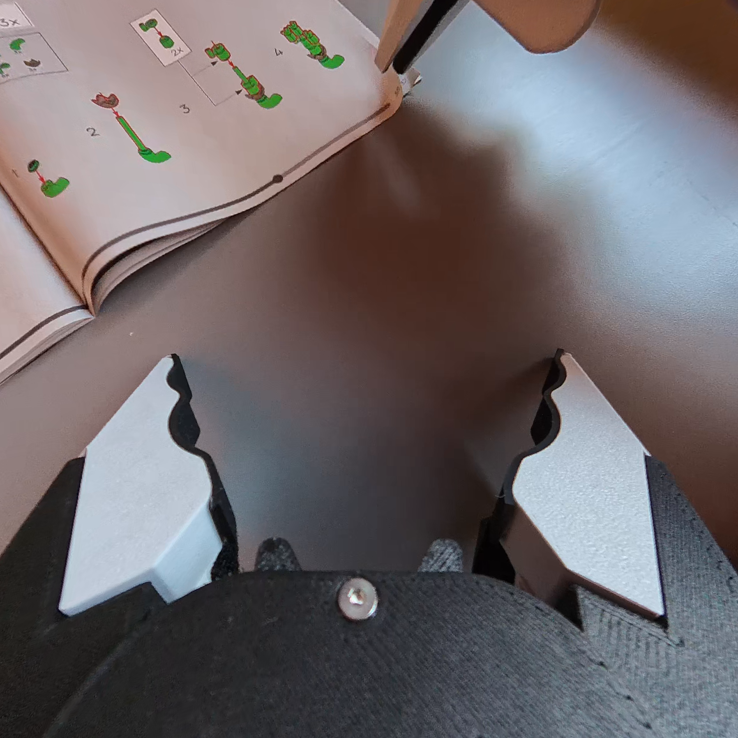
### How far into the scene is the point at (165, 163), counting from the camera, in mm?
157 millimeters.

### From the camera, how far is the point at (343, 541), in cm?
12.8 centimeters.

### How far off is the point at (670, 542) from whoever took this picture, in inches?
2.4 inches.

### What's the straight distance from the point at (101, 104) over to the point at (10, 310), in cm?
10.9 centimeters.

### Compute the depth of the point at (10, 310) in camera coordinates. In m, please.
0.142 meters.

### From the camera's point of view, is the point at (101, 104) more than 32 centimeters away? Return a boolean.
False

